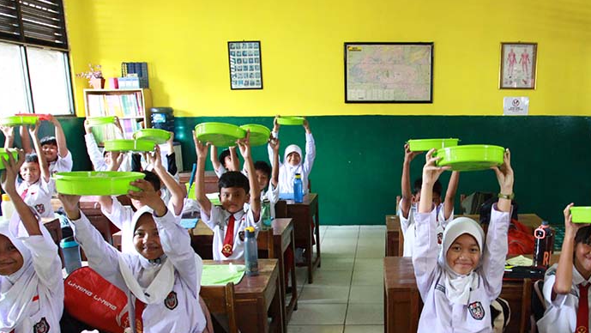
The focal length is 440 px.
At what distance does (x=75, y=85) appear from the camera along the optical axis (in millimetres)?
5426

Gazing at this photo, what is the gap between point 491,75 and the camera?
5.24 metres

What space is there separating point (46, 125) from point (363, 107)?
3677mm

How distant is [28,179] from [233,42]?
288 cm

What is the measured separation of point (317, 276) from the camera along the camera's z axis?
395 centimetres

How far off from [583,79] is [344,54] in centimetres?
272

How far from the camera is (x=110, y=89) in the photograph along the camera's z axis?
17.6 feet

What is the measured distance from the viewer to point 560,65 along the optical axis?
17.1 feet

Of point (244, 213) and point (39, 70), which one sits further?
point (39, 70)

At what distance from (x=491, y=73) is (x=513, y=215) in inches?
108

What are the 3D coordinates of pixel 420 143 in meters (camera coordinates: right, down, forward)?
(0.59, -0.11, 2.12)

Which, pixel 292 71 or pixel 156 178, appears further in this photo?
pixel 292 71

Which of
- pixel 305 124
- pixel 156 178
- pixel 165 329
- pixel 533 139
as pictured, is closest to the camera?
pixel 165 329

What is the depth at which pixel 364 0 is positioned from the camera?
5240 mm

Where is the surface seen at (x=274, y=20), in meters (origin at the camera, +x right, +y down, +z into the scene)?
(-0.25, -1.76, 5.37)

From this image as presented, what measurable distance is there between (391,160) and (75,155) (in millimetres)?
3903

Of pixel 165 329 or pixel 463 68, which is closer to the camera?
pixel 165 329

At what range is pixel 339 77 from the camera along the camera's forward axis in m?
5.38

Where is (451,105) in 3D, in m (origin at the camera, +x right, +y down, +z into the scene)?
(1.83, -0.72, 5.32)

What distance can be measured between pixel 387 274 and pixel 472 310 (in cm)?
48

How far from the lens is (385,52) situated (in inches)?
207

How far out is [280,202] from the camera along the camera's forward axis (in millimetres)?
3727

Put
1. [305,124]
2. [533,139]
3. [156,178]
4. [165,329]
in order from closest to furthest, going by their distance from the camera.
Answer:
[165,329] < [156,178] < [305,124] < [533,139]
